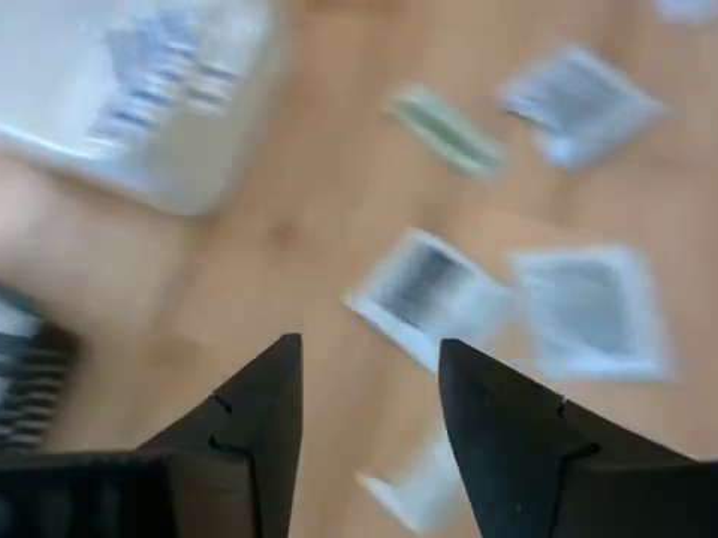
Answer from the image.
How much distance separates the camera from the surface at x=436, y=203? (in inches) 9.3
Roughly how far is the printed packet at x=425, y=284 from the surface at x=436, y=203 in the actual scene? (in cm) 4.1
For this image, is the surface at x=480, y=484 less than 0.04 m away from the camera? No
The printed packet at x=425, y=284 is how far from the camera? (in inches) 8.8
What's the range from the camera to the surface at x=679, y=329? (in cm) 20.6
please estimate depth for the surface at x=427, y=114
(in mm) 250
